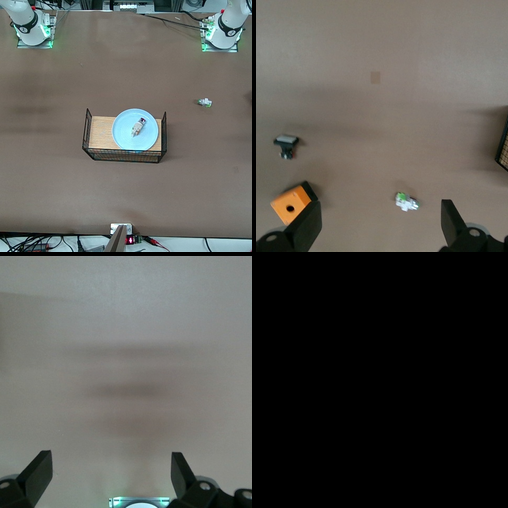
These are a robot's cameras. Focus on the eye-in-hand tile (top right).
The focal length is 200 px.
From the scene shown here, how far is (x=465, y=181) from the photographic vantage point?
0.556 m

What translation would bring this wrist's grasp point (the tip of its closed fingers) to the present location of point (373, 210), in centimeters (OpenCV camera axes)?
(-2.5, 18.4, 43.2)

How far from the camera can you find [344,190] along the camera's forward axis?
0.585 m

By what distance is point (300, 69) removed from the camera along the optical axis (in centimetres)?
51.0

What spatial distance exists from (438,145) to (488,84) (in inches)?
7.80

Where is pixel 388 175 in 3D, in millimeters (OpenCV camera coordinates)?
(20, 137, 566)

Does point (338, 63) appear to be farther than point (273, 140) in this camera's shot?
No

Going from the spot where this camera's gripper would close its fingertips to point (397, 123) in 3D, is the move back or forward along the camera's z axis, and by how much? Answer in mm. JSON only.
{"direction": "forward", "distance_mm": 364}

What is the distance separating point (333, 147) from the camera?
55.5cm

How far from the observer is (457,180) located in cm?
55.7

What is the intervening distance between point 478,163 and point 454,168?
0.068 m

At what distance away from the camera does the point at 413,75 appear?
0.497 metres

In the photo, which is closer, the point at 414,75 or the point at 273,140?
the point at 414,75

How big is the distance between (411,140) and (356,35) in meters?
0.292

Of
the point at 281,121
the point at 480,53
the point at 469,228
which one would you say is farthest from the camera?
the point at 281,121

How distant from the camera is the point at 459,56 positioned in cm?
47.9

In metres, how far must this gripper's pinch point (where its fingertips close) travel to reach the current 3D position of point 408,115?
0.375

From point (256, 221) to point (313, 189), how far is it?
21.0cm

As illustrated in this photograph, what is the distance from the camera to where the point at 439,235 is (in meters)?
0.605

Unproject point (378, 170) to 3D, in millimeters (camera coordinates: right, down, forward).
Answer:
(-9, 124, 564)

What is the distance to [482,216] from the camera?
579mm

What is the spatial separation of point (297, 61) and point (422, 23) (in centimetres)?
31.1

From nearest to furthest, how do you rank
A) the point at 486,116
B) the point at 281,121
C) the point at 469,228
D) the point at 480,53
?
the point at 469,228
the point at 480,53
the point at 486,116
the point at 281,121

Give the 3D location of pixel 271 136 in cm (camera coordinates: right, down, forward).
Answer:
(-29.5, 2.9, 55.8)

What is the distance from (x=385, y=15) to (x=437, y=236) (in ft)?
2.072

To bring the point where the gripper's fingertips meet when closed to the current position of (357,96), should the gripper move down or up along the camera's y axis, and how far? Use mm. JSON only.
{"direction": "up", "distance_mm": 137}

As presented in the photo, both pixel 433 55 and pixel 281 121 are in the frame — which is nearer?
pixel 433 55
